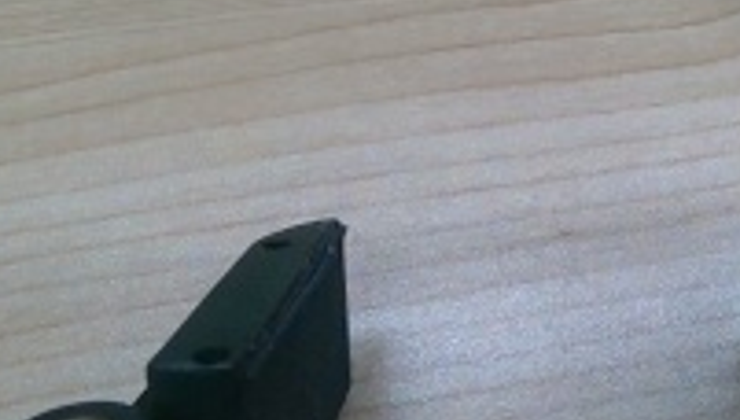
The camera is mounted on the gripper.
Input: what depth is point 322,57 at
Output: I'd say 138mm.
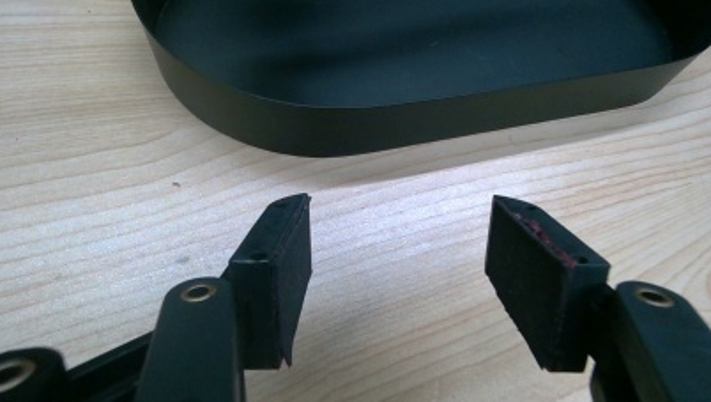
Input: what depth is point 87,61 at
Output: I'd say 166mm.
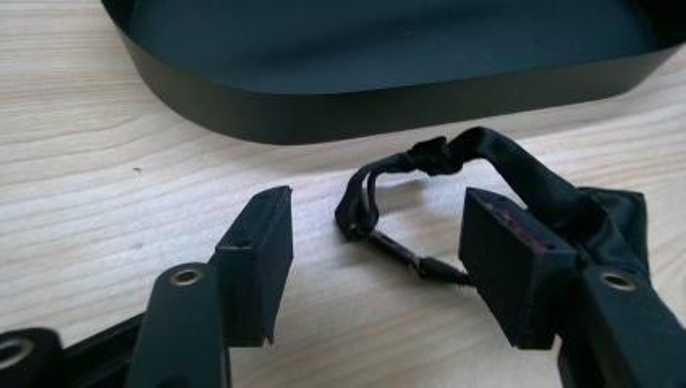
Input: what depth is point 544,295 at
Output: I'd say 69mm.
